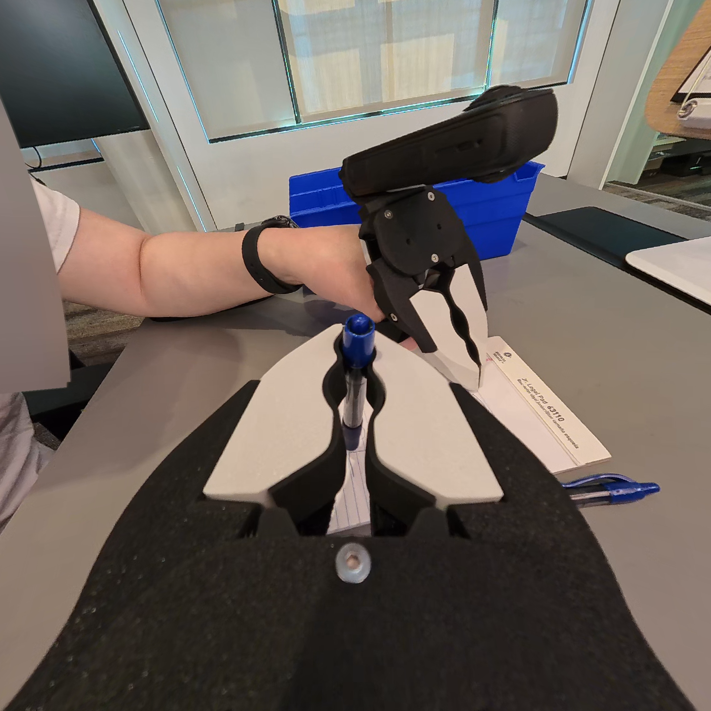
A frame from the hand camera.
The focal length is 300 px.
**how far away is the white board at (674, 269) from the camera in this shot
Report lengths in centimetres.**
31.6 cm, roughly.

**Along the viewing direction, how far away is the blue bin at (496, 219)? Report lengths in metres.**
Estimated at 0.355 m.

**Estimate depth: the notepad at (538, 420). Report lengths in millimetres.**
Roughly 209 mm from the viewpoint.

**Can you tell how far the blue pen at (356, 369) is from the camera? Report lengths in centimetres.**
That's 10.8 cm.

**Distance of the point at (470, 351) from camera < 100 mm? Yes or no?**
No

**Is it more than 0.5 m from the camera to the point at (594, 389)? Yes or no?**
No

